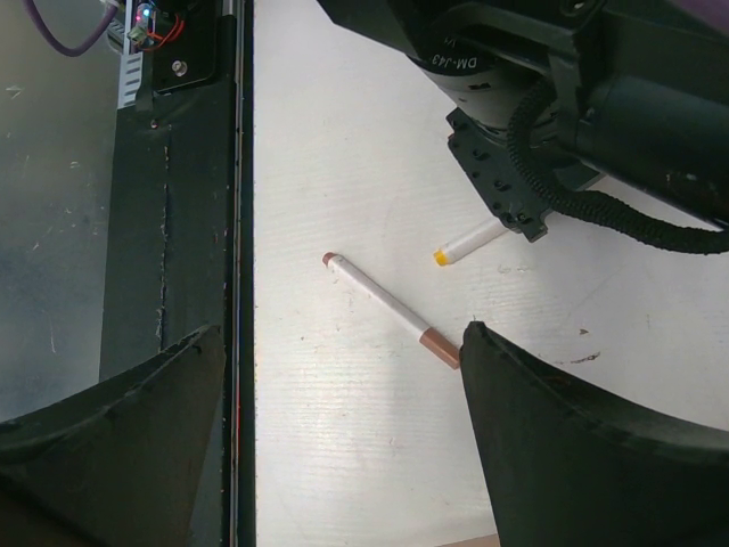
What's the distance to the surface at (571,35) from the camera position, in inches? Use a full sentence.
In this image, the depth of the surface at (571,35) is roughly 4.3in.

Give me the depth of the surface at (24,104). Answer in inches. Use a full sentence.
The surface at (24,104) lies at roughly 20.2in from the camera.

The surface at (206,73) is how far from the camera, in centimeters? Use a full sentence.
The surface at (206,73) sits 43.0cm from the camera.

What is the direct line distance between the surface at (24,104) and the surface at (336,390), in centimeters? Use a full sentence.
The 3D distance between the surface at (24,104) and the surface at (336,390) comes to 46.6cm.

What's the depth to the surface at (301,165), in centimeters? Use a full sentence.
The camera sees the surface at (301,165) at a depth of 39.1cm.

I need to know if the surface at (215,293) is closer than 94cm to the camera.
yes

